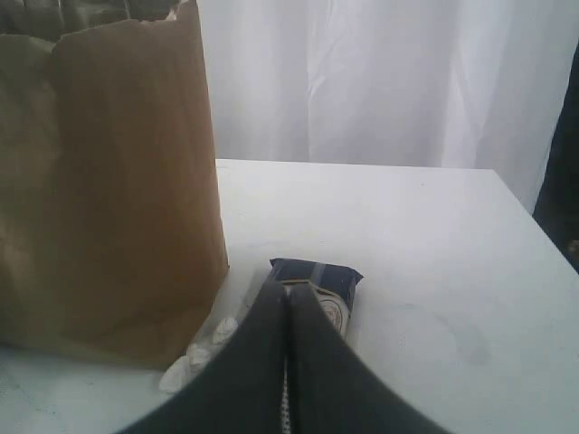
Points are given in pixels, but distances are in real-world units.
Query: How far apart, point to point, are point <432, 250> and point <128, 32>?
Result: 0.389m
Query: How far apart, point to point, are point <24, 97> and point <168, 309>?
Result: 0.195m
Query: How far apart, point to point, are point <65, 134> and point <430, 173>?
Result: 0.570m
